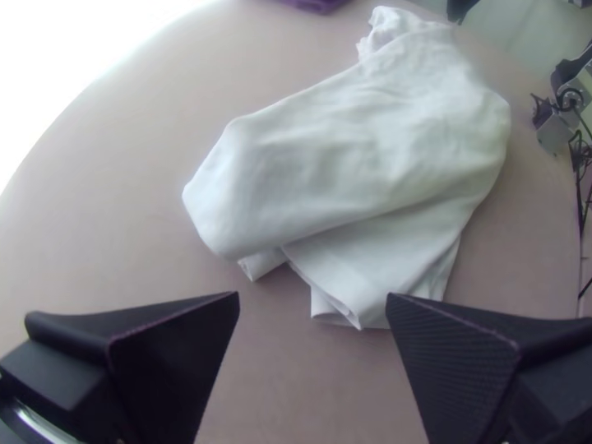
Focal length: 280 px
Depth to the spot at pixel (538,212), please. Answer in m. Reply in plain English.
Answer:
0.263 m from the camera.
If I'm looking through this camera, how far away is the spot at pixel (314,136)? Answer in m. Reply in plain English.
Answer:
The spot at pixel (314,136) sits about 0.204 m away.
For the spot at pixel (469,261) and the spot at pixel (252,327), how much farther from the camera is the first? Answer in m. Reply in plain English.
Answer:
By about 0.031 m.
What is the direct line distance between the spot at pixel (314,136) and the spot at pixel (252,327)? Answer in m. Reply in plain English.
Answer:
I get 0.149 m.
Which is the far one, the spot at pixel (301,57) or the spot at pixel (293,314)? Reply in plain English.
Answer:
My answer is the spot at pixel (301,57).
